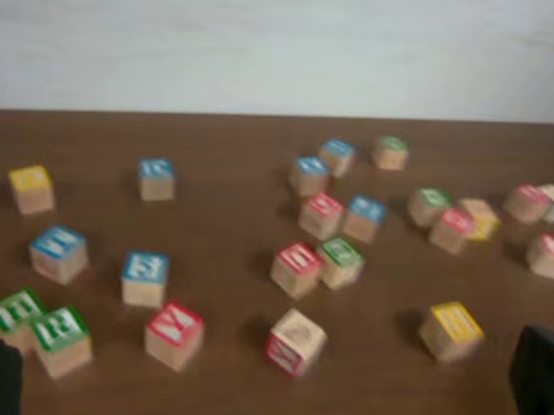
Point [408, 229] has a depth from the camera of 0.522 m.
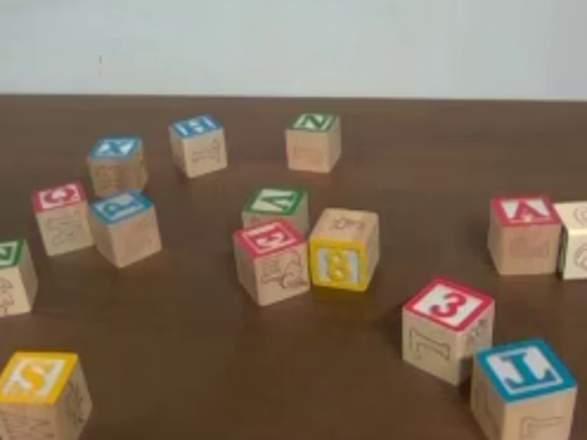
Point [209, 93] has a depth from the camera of 0.663 m.
